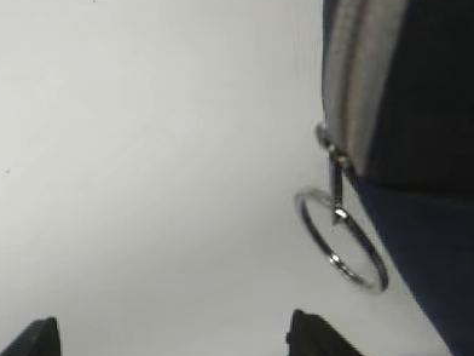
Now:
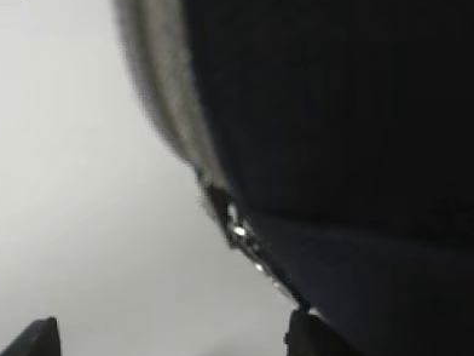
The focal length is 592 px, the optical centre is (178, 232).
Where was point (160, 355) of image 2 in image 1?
[228, 323]
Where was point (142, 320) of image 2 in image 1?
[211, 293]
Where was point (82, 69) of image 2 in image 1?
[148, 71]
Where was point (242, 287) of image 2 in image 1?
[301, 267]
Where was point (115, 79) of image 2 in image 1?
[179, 81]
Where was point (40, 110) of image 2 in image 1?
[110, 107]
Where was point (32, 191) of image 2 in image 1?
[105, 179]
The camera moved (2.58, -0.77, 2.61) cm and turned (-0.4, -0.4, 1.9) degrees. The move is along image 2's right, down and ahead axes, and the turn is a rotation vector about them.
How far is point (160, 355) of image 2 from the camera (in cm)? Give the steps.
In image 1: (228, 323)
Lens distortion: small
Corrected for the turn = (228, 323) rotated by (0.4, 0.4, -1.9) degrees = (235, 317)
Shift in x = 235 - 160 = 75 px
Pixels from centre = 235 - 178 = 57 px
Depth = (focal length * move right - pixels from centre * move ahead) / shift = (592 * 2.58 - 57 * 2.61) / 75 = (1527.36 - 148.77) / 75 = 1378.59 / 75 = 18.4 cm
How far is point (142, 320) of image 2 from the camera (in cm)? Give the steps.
In image 1: (211, 293)
Lens distortion: small
Corrected for the turn = (211, 293) rotated by (0.4, 0.4, -1.9) degrees = (217, 288)
Shift in x = 217 - 142 = 75 px
Pixels from centre = 217 - 178 = 39 px
Depth = (focal length * move right - pixels from centre * move ahead) / shift = (592 * 2.58 - 39 * 2.61) / 75 = (1527.36 - 101.79) / 75 = 1425.57 / 75 = 19.0 cm
